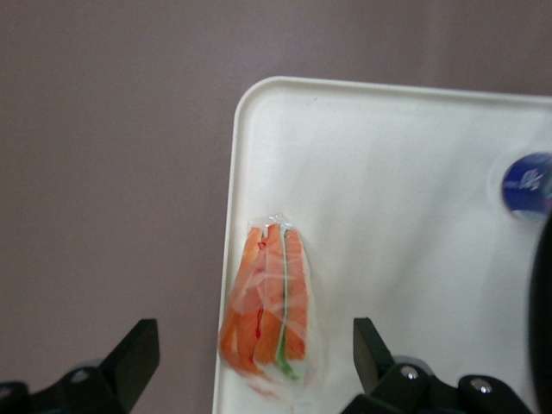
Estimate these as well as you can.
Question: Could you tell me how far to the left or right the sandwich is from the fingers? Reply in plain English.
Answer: The off-center distance of the sandwich from the gripper centerline is 0.003 meters to the right.

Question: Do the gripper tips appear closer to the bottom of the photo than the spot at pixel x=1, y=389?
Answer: No.

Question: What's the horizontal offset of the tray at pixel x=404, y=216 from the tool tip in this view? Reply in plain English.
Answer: With respect to the gripper tips, the lateral displacement of the tray is 0.105 meters to the right.

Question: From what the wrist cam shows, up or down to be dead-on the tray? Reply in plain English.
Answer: Going by the hand-eye camera, the hand must shift toward the tray up.

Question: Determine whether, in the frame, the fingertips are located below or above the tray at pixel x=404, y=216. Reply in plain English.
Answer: In the frame, the fingertips are below the tray at pixel x=404, y=216.

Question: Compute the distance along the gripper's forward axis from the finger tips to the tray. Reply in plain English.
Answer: For the fingertips to be even with the tray, the arm must advance 0.105 meters.

